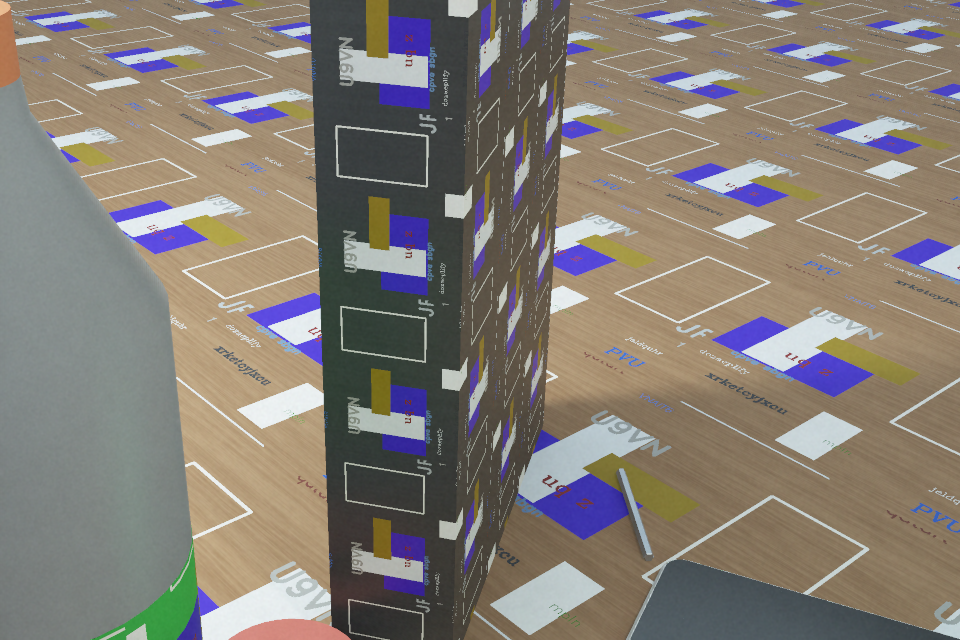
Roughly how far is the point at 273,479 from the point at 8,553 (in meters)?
0.356

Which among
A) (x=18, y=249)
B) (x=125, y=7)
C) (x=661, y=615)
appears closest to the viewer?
(x=18, y=249)

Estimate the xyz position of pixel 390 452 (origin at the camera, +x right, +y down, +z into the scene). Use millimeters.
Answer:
(-36, 53, 479)

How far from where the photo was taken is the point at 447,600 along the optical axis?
1.660 ft

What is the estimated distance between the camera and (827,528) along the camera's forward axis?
62.4cm

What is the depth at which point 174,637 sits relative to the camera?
0.342 metres

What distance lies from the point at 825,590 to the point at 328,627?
0.241 metres

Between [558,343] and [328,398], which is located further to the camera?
[558,343]

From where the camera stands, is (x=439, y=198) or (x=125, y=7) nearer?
(x=439, y=198)

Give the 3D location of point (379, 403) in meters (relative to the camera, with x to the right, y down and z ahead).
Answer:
(-0.040, 0.033, 0.469)

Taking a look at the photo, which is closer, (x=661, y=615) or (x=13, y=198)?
(x=13, y=198)

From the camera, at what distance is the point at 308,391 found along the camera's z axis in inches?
28.78

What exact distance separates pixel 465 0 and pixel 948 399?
1.602 feet

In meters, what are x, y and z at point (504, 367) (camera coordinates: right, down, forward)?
(0.011, 0.022, 0.548)

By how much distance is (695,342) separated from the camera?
2.634 feet

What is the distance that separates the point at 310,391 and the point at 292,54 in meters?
0.785

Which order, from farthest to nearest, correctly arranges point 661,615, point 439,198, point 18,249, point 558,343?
point 558,343, point 661,615, point 439,198, point 18,249

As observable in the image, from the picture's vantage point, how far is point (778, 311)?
848 mm

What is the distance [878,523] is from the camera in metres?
0.629

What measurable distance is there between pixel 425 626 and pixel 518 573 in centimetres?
8.1

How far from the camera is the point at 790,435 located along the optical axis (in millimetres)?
703

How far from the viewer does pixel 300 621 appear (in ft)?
1.710

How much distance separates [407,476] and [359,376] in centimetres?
4.8
